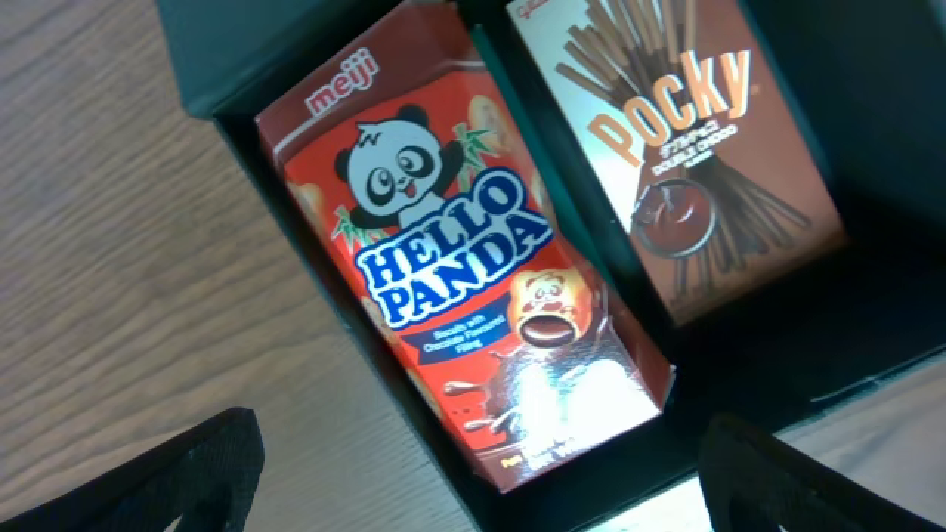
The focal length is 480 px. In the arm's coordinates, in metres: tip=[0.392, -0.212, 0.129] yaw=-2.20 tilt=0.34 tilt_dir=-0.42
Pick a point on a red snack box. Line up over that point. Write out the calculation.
Red snack box: at (540, 371)
Going straight down, the gripper lands at: (485, 357)
Offset right in the picture ≈ 0.017 m
Offset up in the picture ≈ -0.004 m
Picture right, in the arm's axes = (cos(yaw), sin(yaw)) = (cos(-2.20), sin(-2.20)) = (-0.589, -0.808)
Picture up, in the arm's axes = (-sin(yaw), cos(yaw)) = (0.808, -0.589)
Move = offset right · picture right + offset up · picture up = 0.017 · (-0.589, -0.808) + (-0.004) · (0.808, -0.589) = (-0.013, -0.011) m
New position = tip + move = (0.392, -0.212) + (-0.013, -0.011) = (0.379, -0.223) m
Length of the move = √((-0.013)² + (-0.011)²) = 0.017 m
Lined up before the move (within 0.02 m)? 0.017 < 0.02, so yes
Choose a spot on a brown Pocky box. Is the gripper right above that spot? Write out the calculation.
Brown Pocky box: at (655, 68)
Going straight down, the gripper lands at: (485, 357)
Offset right in the picture ≈ 0.061 m
Offset up in the picture ≈ 0.099 m
Picture right, in the arm's axes = (cos(yaw), sin(yaw)) = (cos(-2.20), sin(-2.20)) = (-0.589, -0.808)
Picture up, in the arm's axes = (-sin(yaw), cos(yaw)) = (0.808, -0.589)
Move = offset right · picture right + offset up · picture up = 0.061 · (-0.589, -0.808) + 0.099 · (0.808, -0.589) = (0.044, -0.108) m
New position = tip + move = (0.392, -0.212) + (0.044, -0.108) = (0.436, -0.320) m
Length of the move = √(0.044² + (-0.108)²) = 0.117 m
Lined up (within 0.02 m)? 0.117 ≥ 0.02, so no
